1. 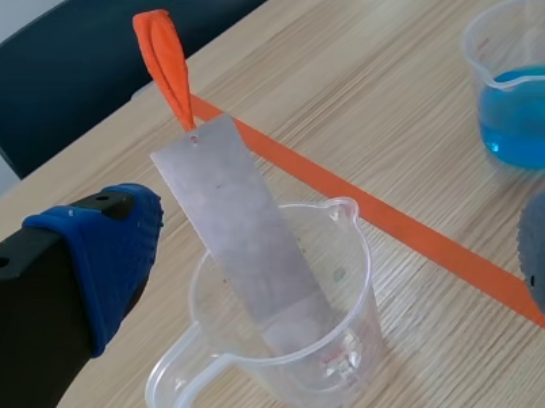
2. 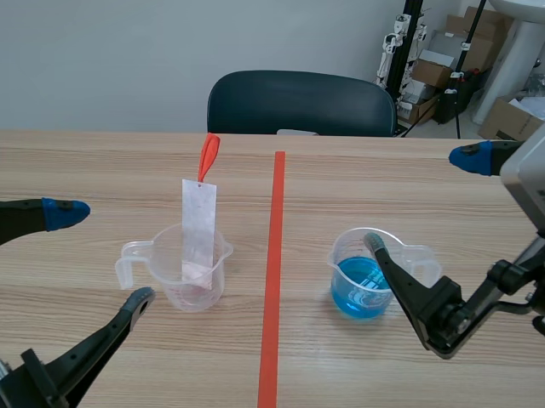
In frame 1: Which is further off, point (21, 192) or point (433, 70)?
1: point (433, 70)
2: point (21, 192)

2

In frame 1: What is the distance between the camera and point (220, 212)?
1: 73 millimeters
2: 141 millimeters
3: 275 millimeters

3

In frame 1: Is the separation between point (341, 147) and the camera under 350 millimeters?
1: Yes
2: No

2

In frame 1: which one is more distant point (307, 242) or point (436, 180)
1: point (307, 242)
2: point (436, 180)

2

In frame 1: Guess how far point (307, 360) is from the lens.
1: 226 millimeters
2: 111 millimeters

1

